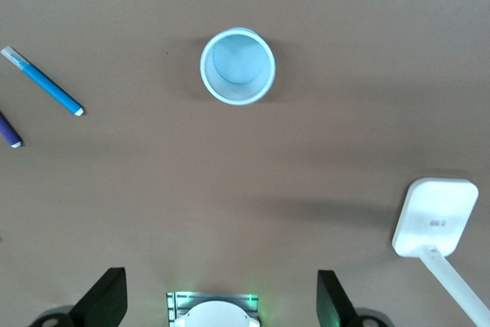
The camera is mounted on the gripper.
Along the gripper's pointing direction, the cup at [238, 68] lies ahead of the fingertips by 33.7 centimeters.
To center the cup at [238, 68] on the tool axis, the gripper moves 0.2 centimeters right and 15.7 centimeters up.
